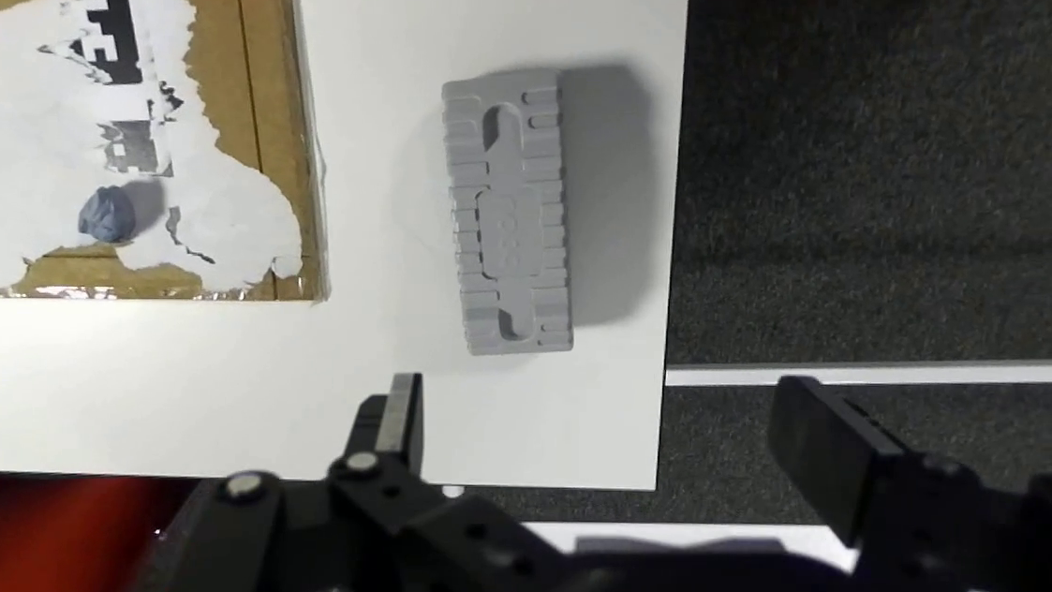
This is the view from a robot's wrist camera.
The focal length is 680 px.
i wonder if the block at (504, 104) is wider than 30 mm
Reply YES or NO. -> YES.
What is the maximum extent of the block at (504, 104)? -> 126 mm.
